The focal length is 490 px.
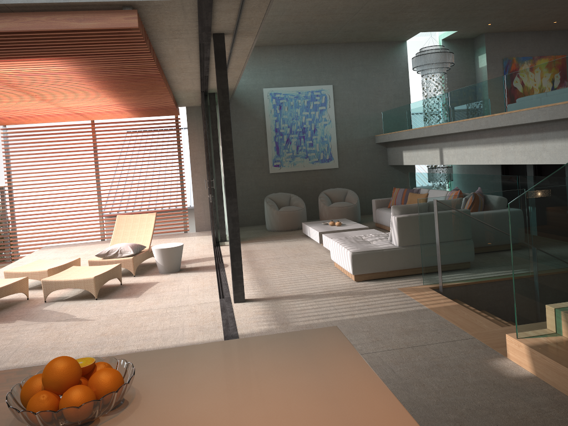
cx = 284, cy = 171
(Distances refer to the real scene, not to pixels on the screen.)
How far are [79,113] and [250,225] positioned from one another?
4.58 metres

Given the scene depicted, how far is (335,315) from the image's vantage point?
4715 mm

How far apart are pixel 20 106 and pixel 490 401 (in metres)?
8.12

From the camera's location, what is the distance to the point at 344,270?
627cm

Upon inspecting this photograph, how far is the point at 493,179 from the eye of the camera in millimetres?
8792

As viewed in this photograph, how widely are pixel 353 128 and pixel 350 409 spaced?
11.2 metres

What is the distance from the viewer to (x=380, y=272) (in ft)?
19.4

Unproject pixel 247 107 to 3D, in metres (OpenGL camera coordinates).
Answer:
(-0.89, 1.55, -11.78)

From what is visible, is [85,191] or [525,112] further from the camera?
[85,191]

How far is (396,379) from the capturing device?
3298mm

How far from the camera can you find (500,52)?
1228 centimetres

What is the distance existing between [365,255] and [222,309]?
182 cm

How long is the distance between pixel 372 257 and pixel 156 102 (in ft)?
17.3

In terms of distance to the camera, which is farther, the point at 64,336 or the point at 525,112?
the point at 525,112

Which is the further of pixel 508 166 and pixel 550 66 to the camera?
pixel 508 166

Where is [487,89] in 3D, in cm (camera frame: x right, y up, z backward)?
(321, 131, -774)

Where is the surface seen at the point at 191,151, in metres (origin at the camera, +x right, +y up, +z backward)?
(-2.19, 0.49, -11.57)

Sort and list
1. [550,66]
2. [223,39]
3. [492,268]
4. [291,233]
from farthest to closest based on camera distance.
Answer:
[291,233]
[550,66]
[492,268]
[223,39]

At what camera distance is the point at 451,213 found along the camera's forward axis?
5.58 metres

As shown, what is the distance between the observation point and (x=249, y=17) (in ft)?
15.8

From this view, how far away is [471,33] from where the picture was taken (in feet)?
39.6

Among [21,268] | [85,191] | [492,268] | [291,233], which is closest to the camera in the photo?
[492,268]

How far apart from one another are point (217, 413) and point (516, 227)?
9.13ft
